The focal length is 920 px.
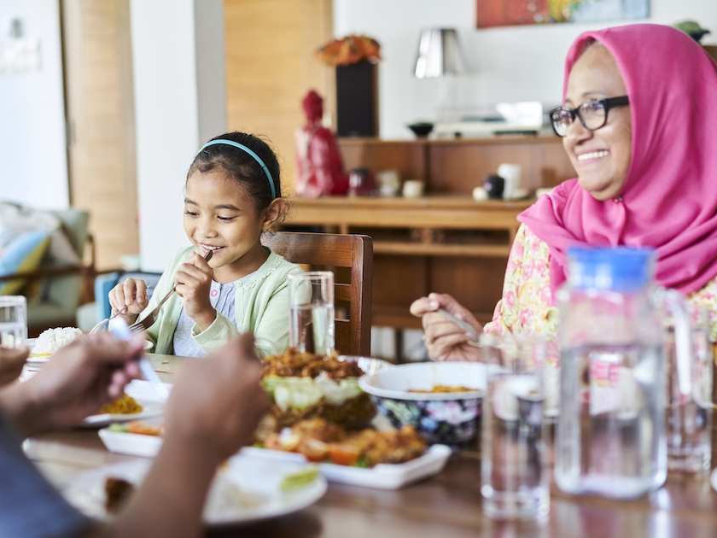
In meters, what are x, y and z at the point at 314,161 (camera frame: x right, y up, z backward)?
(-0.22, 0.52, -4.48)

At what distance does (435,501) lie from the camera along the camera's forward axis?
89 centimetres

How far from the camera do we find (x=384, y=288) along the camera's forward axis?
4.65 m

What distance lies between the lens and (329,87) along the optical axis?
230 inches

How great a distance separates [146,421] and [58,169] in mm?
4248

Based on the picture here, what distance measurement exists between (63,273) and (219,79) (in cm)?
118

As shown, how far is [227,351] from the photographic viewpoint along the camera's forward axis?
78 cm

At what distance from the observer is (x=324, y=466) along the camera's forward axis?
3.17 feet

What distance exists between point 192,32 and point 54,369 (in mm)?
2639

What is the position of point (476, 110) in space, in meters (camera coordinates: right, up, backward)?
(0.63, 0.84, -4.89)

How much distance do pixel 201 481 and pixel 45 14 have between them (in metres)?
4.77

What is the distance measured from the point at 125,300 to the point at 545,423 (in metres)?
1.16

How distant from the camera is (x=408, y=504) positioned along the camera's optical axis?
0.89 meters

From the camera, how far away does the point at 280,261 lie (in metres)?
1.97

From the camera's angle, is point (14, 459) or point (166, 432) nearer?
point (14, 459)

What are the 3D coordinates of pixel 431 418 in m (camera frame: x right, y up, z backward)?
(0.08, -0.17, -1.03)

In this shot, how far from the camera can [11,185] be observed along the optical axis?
518cm

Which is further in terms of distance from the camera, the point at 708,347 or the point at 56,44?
the point at 56,44

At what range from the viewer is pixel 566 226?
1705mm

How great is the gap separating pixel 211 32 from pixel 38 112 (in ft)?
6.59

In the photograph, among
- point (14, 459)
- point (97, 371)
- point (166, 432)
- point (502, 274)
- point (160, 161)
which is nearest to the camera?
point (14, 459)

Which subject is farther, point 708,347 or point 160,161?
point 160,161

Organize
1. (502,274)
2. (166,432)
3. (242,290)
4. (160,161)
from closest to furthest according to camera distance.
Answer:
(166,432) → (242,290) → (160,161) → (502,274)
